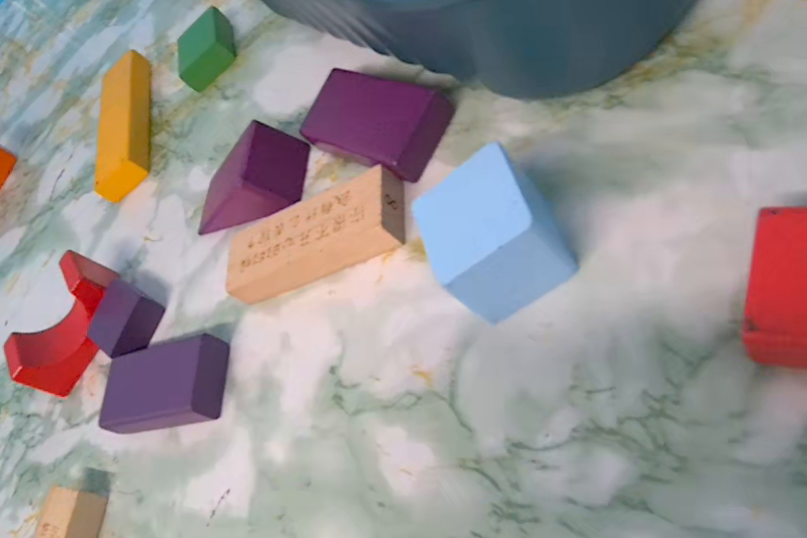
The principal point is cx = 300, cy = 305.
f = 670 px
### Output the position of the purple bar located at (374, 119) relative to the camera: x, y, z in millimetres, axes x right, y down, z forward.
(9, -57, 237)

